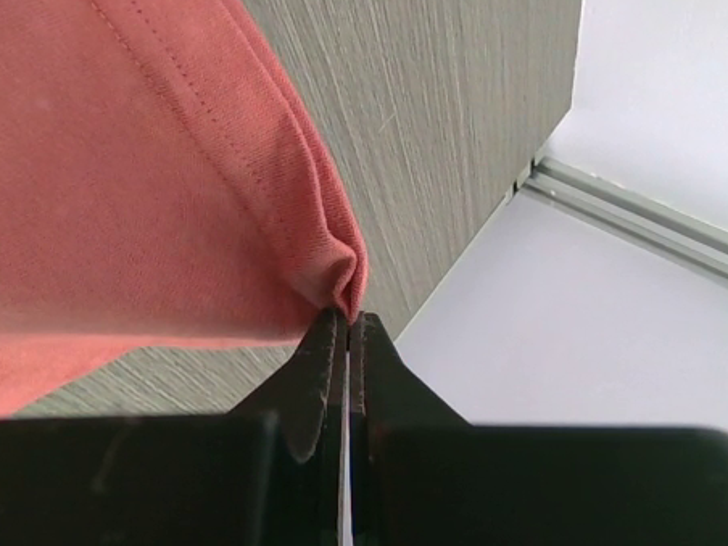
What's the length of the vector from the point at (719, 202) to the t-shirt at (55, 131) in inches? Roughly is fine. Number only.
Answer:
19
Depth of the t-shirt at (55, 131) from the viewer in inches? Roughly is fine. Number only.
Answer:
6
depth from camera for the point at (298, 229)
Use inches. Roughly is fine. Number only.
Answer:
6
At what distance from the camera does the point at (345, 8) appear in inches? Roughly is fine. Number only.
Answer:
9
